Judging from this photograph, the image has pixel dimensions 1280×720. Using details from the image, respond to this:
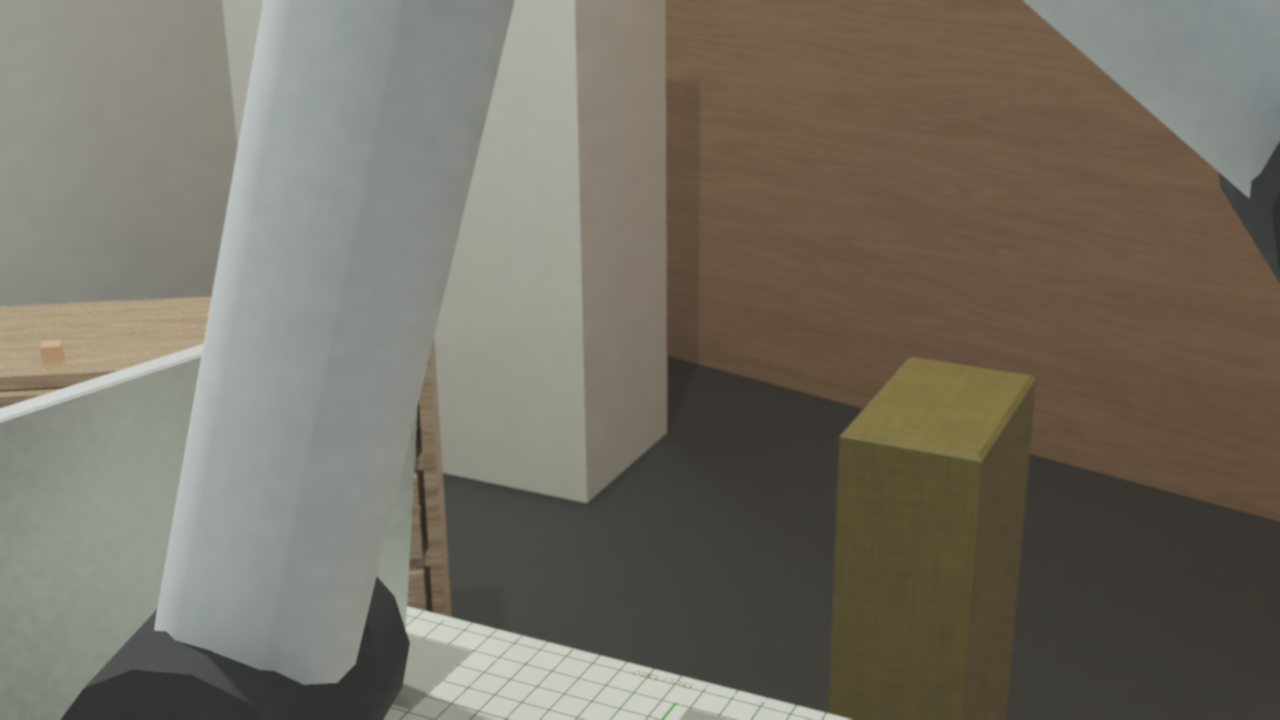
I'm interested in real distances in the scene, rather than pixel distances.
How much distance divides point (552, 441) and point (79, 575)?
2088mm

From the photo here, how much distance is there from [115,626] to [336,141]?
32.1 centimetres

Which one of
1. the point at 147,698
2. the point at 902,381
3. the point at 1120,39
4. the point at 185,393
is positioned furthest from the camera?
the point at 902,381

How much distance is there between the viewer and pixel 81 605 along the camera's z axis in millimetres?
619

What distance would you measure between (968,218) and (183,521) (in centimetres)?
249.8

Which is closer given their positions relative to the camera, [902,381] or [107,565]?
[107,565]

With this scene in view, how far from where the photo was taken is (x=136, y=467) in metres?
0.61

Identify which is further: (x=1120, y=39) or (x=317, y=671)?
(x=317, y=671)

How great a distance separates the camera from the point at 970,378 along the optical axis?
4.295 feet

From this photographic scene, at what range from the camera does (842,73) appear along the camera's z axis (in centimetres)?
290.4

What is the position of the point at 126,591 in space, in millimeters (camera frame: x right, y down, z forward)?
(-208, 94, 634)

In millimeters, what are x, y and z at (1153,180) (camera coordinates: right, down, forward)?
(852, -298, 2593)

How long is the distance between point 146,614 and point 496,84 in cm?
194.2

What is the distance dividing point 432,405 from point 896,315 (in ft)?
4.85

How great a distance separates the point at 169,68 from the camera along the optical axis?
11.128 feet

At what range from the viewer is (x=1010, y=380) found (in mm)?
1304

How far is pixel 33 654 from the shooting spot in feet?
2.00

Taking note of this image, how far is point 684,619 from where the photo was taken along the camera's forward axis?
235.0cm

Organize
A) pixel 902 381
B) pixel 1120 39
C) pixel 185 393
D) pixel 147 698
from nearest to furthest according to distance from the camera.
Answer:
pixel 1120 39 → pixel 147 698 → pixel 185 393 → pixel 902 381

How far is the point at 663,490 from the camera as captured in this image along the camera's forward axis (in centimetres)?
276.2

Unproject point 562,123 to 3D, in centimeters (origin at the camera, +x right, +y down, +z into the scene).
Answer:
(-12.3, -37.5, 248.1)

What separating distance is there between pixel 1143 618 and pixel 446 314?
124.0 cm
